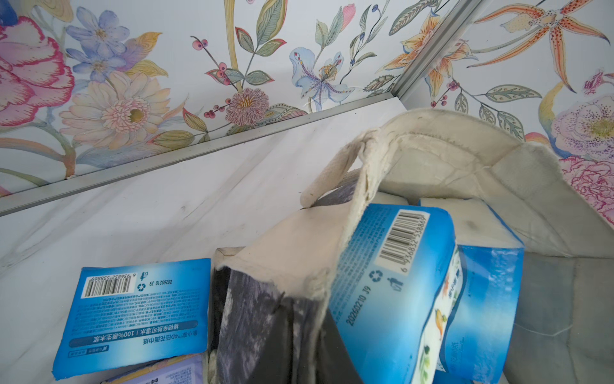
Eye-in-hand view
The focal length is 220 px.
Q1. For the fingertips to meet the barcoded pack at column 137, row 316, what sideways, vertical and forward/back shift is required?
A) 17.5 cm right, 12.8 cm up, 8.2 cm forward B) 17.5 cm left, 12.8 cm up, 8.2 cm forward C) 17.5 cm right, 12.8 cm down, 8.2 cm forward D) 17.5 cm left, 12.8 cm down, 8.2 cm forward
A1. D)

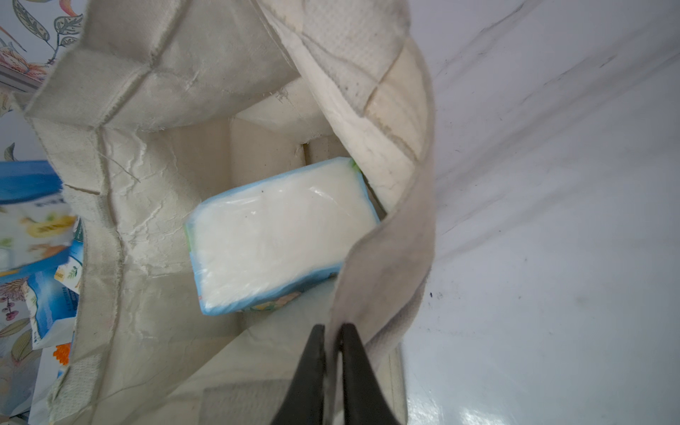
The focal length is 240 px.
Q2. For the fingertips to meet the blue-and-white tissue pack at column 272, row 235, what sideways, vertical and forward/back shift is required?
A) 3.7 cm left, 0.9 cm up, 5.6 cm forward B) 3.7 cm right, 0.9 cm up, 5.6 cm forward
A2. A)

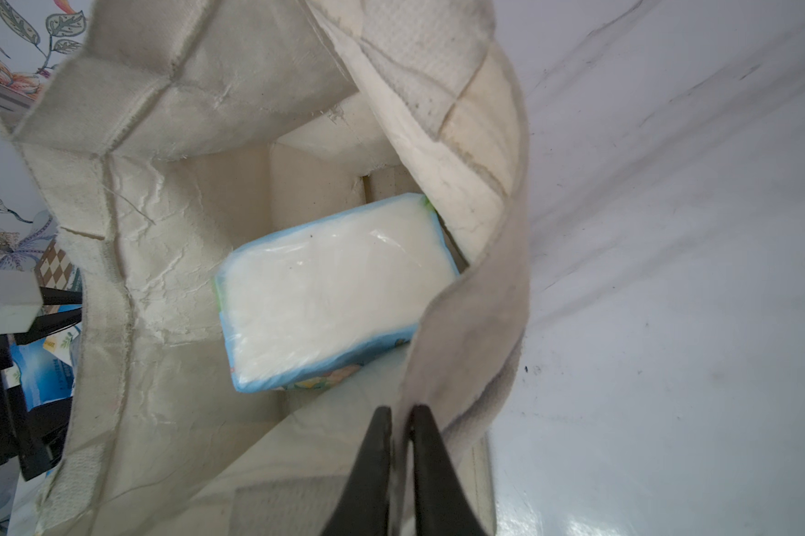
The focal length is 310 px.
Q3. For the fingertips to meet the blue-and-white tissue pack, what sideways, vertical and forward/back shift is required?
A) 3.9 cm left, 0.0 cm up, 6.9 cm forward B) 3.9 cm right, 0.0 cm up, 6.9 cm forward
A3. A)

